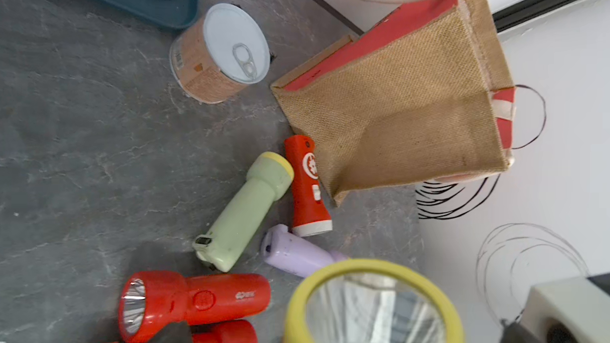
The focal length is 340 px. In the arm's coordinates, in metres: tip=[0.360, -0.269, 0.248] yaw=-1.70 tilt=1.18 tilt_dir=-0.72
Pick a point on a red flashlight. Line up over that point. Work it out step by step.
Red flashlight: pixel (162, 297)
Going straight down, the gripper lands at: (61, 313)
Gap right in the image ~ 0.045 m
Gap up in the image ~ 0.010 m
Image right, in the arm's axes = (cos(yaw), sin(yaw)) = (cos(-1.70), sin(-1.70)) = (-0.129, -0.992)
Image up, in the arm's axes = (-sin(yaw), cos(yaw)) = (0.992, -0.129)
Move = gap right * image right + gap up * image up = 0.045 * (-0.129, -0.992) + 0.010 * (0.992, -0.129) = (0.004, -0.046) m
Goal = tip + move = (0.360, -0.269) + (0.004, -0.046) = (0.364, -0.315) m
Length of the move = sqrt(0.004**2 + (-0.046)**2) = 0.046 m
Already lined up (within 0.02 m)? 0.046 >= 0.02, so no
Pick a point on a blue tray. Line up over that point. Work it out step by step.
Blue tray: pixel (172, 12)
Going straight down, the gripper lands at: (61, 313)
Gap right in the image ~ 0.020 m
Gap up in the image ~ 0.258 m
Image right, in the arm's axes = (cos(yaw), sin(yaw)) = (cos(-1.70), sin(-1.70)) = (-0.129, -0.992)
Image up, in the arm's axes = (-sin(yaw), cos(yaw)) = (0.992, -0.129)
Move = gap right * image right + gap up * image up = 0.020 * (-0.129, -0.992) + 0.258 * (0.992, -0.129) = (0.253, -0.053) m
Goal = tip + move = (0.360, -0.269) + (0.253, -0.053) = (0.613, -0.322) m
Length of the move = sqrt(0.253**2 + (-0.053)**2) = 0.258 m
Already lined up (within 0.02 m)? 0.258 >= 0.02, so no
